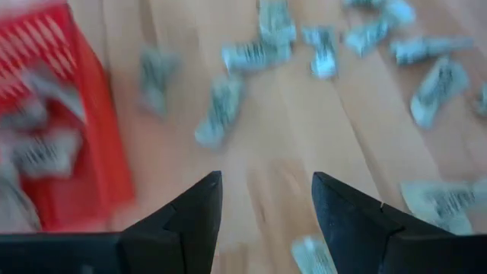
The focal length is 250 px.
Q1. Which horizontal direction does the stray packet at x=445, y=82 take toward the red basket at x=77, y=201 in this image, right or left?
A1. Left

Q2. If the gripper moves 1.7 inches forward, will its fingertips undershoot the stray packet?
A2. Yes

